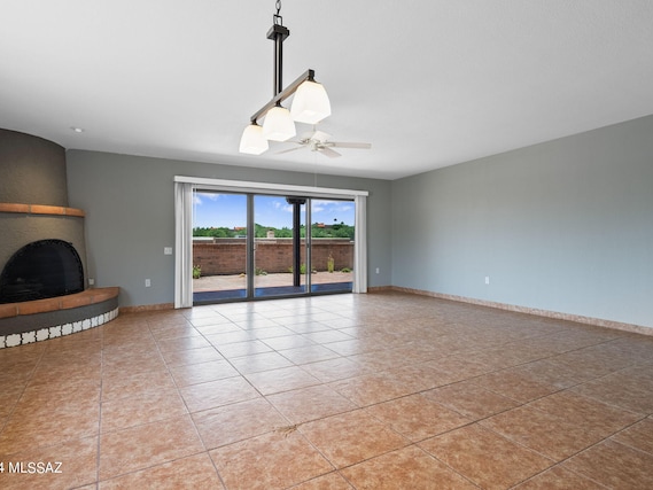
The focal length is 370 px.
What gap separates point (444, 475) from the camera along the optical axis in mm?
1767

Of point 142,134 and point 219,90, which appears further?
point 142,134

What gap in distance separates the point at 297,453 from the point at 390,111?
3389 mm

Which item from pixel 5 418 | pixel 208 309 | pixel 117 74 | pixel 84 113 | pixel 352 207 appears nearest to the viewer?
pixel 5 418

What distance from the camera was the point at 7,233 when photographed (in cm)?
438

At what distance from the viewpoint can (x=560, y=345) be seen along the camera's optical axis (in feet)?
12.7

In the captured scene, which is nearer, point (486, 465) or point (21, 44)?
point (486, 465)

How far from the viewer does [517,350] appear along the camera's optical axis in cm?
373

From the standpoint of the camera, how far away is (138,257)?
5918mm

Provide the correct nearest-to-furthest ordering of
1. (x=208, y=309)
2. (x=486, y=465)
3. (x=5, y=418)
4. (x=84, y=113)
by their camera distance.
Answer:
1. (x=486, y=465)
2. (x=5, y=418)
3. (x=84, y=113)
4. (x=208, y=309)

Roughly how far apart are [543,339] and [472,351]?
1080mm

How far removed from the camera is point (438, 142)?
207 inches

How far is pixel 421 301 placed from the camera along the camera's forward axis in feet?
22.2

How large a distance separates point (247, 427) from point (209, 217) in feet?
17.5

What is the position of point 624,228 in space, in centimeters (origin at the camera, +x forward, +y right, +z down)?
(446, 365, -20)

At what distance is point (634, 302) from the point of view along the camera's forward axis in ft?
14.5

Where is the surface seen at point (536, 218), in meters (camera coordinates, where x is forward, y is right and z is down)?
(5.44, 3.12, -0.39)

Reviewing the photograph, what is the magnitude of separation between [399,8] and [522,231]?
445cm

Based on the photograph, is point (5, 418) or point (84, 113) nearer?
point (5, 418)

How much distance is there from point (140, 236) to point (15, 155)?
6.15 ft

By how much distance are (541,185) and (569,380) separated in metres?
3.34

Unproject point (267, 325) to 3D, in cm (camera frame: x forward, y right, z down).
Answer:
(492, -78, 107)

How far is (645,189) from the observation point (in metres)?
4.28
